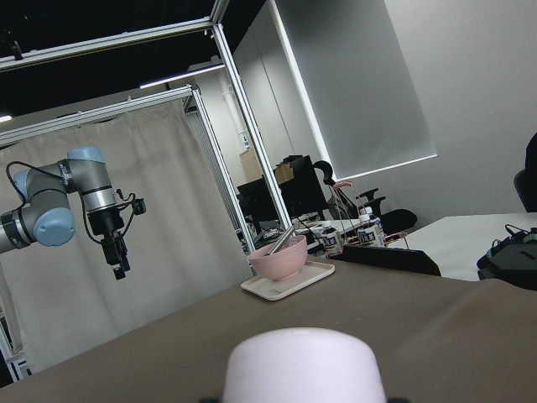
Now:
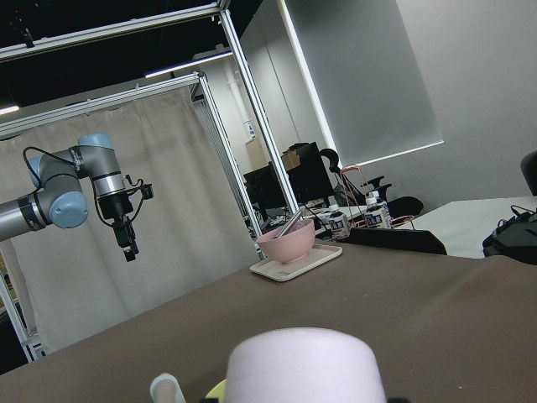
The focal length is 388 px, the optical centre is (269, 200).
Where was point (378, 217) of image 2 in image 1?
[371, 234]
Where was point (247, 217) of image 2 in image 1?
[240, 230]
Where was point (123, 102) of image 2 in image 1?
[115, 115]
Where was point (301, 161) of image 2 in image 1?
[295, 174]
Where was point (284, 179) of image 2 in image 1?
[277, 193]
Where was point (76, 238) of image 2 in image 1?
[65, 253]
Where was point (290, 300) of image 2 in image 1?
[281, 322]
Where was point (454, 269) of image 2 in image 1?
[448, 293]
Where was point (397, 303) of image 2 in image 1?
[390, 328]
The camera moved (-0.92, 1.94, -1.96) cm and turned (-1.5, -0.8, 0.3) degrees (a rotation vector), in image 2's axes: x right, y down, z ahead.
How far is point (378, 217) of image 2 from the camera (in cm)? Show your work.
In image 1: (371, 234)
Lens distortion: small
Without the rotation = (371, 234) rotated by (1.5, 0.8, -0.3) degrees = (377, 223)
Disparity in y = 223 - 217 = 6 px, too small to triangulate
Depth ~ 114.1 cm
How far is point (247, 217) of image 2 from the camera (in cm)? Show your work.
In image 1: (240, 230)
Lens distortion: small
Without the rotation = (240, 230) rotated by (1.5, 0.8, -0.3) degrees = (246, 220)
Disparity in y = 220 - 217 = 3 px, too small to triangulate
Depth ~ 209.6 cm
